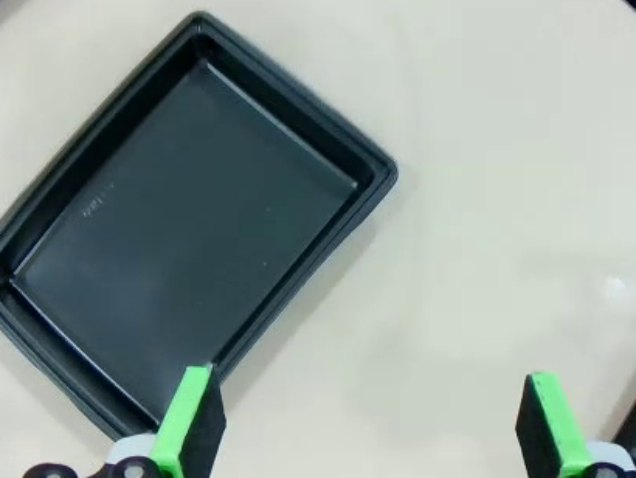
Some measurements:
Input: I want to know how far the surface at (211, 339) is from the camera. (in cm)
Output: 28.1 cm
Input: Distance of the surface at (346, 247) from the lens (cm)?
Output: 29.8 cm
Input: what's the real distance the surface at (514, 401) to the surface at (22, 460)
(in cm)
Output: 27.9 cm
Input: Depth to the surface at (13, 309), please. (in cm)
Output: 25.4 cm
